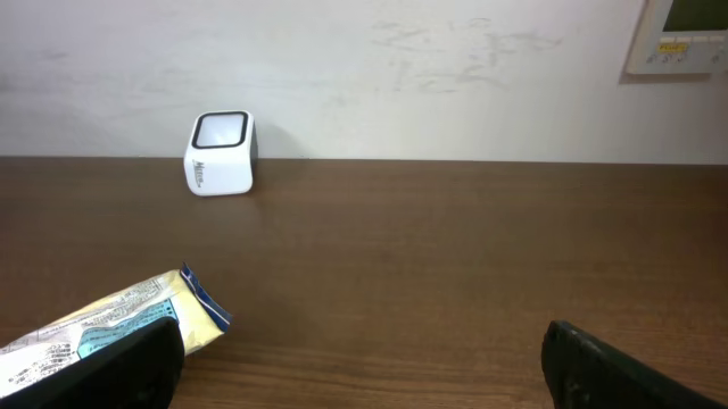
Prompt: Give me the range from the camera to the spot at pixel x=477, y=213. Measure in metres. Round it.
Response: 0.47 m or so.

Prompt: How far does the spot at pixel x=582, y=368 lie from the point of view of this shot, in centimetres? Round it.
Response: Approximately 8 cm.

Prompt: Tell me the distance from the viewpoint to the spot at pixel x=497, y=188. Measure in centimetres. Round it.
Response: Maybe 53 cm.

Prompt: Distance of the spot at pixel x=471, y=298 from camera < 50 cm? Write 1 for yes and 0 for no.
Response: 1

